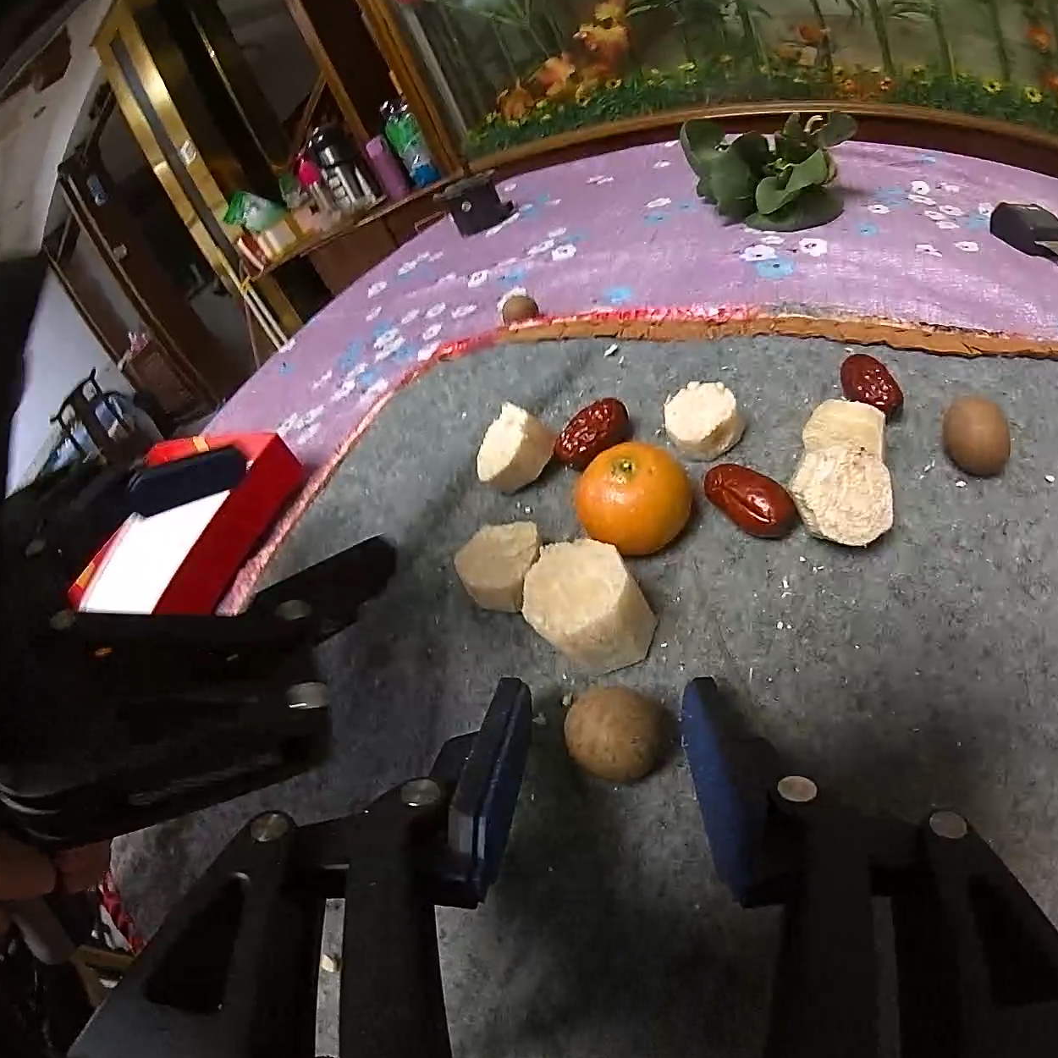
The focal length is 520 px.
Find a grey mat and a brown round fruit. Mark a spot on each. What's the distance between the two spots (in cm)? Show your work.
Grey mat: pixel (928, 654), depth ≈ 11.4 cm
Brown round fruit: pixel (614, 732), depth ≈ 11.1 cm
Difference in the image plane ≈ 8.2 cm
Depth difference = 11.4 - 11.1 = 0.3 cm
Straight-line distance = sqrt(difference in the image plane^2 + depth difference^2) = sqrt(8.2^2 + 0.3^2) = 8.2 cm
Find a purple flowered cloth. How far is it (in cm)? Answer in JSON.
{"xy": [928, 257], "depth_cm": 22.6}
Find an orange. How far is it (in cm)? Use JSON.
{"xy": [633, 498], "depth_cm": 14.2}
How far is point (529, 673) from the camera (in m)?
0.144
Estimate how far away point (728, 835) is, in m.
0.073
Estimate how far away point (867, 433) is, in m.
0.136
